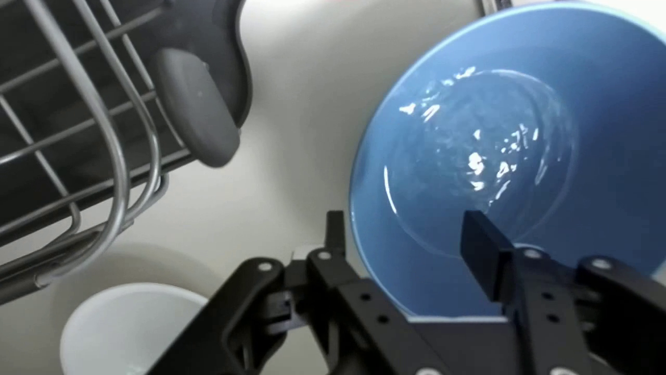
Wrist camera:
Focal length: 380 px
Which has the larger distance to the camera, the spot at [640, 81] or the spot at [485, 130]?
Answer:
the spot at [485, 130]
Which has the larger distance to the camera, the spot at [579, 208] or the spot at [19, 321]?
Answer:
the spot at [19, 321]
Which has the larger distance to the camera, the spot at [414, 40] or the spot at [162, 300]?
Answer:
the spot at [162, 300]
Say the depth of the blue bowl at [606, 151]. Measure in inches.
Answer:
~8.5 inches
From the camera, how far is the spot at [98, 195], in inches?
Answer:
~8.4 inches
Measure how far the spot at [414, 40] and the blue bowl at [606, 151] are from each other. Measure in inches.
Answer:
~4.9 inches
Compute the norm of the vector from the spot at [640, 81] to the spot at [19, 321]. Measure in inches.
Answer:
~16.8 inches
